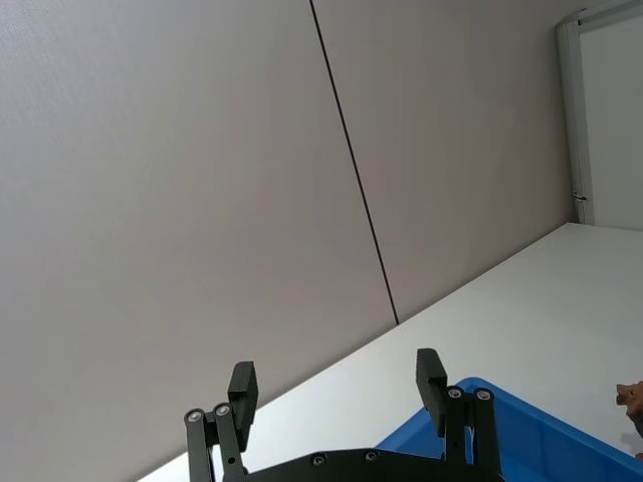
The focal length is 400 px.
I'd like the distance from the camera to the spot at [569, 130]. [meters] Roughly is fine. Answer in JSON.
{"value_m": 0.69}
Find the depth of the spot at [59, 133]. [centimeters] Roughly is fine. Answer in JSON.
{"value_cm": 38}
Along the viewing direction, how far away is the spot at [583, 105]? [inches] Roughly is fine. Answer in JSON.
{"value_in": 26}
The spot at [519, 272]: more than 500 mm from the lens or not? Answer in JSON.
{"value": true}
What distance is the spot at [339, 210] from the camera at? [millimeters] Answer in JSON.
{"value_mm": 536}
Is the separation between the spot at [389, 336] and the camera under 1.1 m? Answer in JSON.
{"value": true}
